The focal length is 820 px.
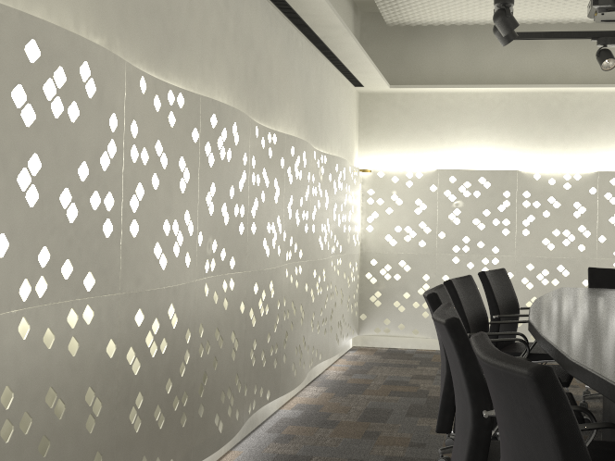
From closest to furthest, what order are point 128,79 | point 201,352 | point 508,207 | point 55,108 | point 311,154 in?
point 55,108 < point 128,79 < point 201,352 < point 311,154 < point 508,207

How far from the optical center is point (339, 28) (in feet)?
14.4

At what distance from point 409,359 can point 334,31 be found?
2569 millimetres

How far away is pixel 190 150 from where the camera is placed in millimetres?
2832

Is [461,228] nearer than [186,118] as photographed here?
No

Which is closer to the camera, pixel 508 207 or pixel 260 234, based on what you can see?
pixel 260 234

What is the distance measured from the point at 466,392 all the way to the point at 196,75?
1.66m

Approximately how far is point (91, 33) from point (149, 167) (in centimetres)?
44

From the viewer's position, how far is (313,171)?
4.73m

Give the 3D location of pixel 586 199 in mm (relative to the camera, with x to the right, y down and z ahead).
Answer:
(2084, -231, 6012)

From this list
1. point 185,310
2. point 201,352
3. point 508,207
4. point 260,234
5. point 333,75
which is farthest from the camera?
point 508,207

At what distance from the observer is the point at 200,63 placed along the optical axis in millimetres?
3063

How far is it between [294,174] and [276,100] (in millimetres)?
394

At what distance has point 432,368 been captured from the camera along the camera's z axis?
555cm

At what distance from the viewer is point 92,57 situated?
210 cm

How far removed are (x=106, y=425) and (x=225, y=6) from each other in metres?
1.79

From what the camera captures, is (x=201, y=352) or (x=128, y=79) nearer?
(x=128, y=79)

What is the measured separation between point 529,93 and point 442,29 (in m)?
0.85

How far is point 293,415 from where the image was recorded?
4163 mm

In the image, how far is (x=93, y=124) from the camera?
7.01 ft

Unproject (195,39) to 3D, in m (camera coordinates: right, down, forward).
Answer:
(-0.40, -0.70, 3.01)

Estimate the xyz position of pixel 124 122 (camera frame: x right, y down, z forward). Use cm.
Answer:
(-51, -30, 233)

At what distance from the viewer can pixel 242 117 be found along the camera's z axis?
10.9 feet
